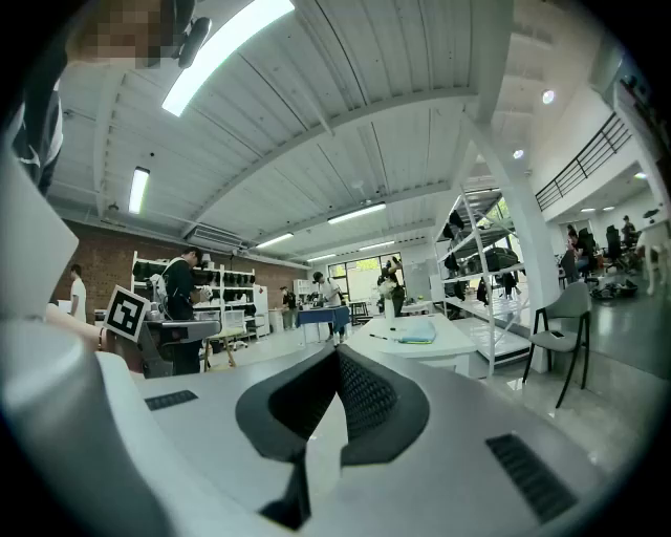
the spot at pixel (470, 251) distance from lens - 2.049 m
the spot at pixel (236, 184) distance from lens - 1.942 m
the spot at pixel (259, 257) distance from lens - 4.844 m
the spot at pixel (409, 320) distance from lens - 1.105 m
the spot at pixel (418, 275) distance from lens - 5.469 m
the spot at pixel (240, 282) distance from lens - 3.877 m
